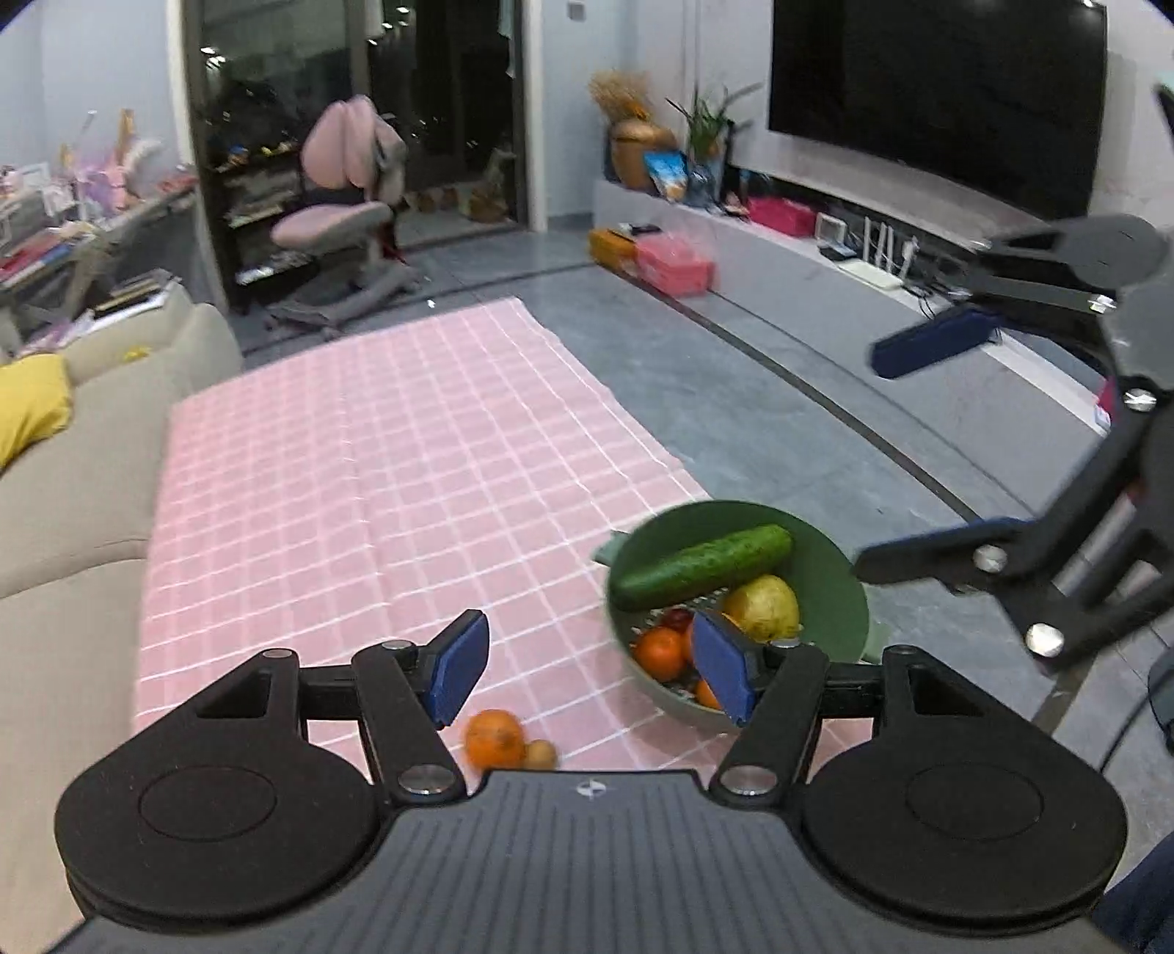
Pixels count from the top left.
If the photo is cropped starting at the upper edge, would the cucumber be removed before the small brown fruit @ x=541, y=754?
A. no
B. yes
B
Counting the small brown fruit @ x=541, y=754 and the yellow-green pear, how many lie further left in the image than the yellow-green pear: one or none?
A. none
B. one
B
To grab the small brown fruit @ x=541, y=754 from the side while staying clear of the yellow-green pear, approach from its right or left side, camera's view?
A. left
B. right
A
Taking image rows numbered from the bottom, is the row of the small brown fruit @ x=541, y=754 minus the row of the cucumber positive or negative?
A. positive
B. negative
B
